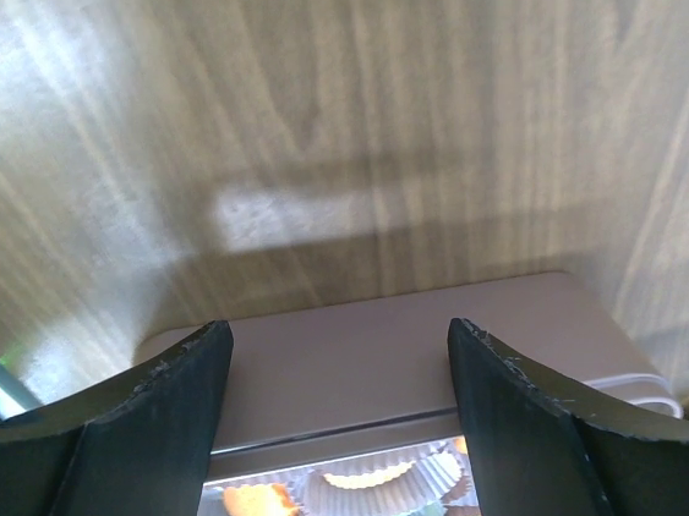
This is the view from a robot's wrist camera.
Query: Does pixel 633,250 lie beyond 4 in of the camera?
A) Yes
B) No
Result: A
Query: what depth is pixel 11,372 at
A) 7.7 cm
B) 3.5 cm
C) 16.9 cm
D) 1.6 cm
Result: C
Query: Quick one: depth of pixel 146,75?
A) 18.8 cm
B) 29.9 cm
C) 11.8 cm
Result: C
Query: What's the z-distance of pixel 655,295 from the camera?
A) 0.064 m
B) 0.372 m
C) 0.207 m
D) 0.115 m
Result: C
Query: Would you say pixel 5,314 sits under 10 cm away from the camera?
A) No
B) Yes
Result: A
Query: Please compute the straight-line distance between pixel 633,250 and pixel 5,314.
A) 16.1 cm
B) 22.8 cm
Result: B
